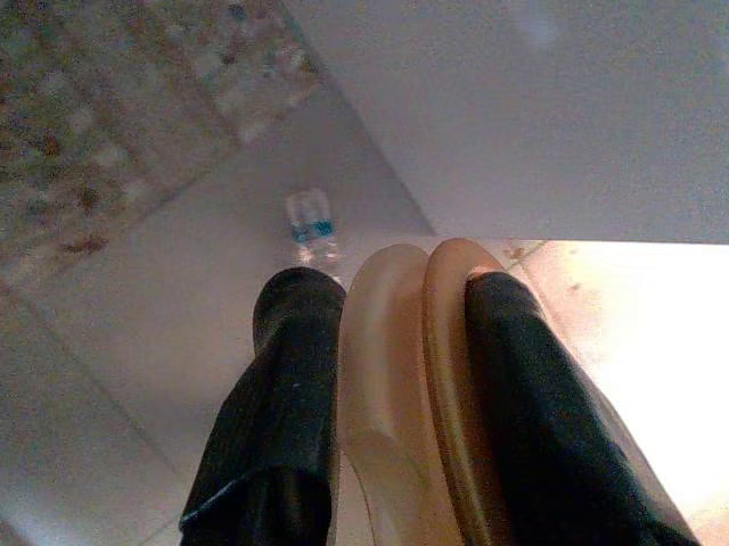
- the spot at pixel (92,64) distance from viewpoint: 599 mm
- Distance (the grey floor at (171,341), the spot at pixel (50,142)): 305 mm
